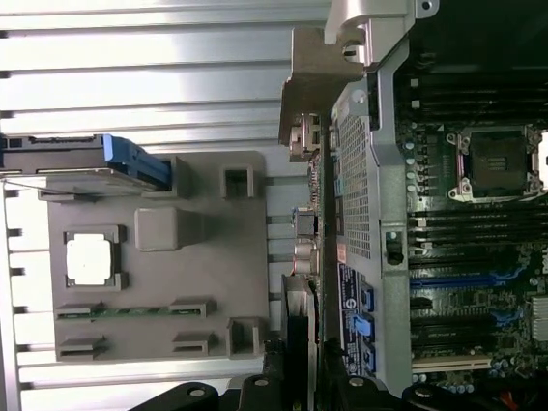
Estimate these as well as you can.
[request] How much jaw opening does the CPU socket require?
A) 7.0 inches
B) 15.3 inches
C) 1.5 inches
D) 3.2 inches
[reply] D
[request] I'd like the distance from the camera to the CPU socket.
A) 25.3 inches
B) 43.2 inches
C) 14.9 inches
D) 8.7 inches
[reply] C
